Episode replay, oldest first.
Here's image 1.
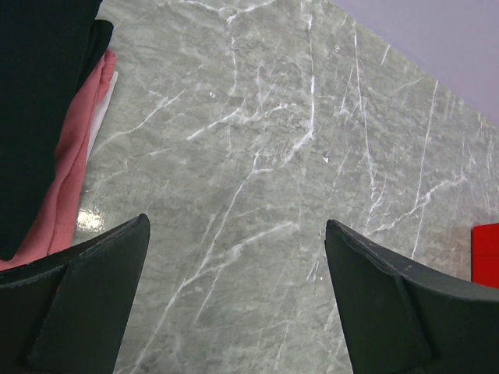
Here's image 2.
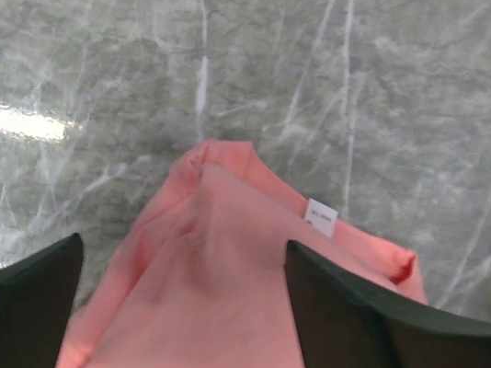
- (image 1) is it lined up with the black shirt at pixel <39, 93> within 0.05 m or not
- no
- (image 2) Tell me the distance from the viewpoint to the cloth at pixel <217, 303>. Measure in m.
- 0.190 m
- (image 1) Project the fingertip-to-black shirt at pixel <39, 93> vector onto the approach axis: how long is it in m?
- 0.078 m
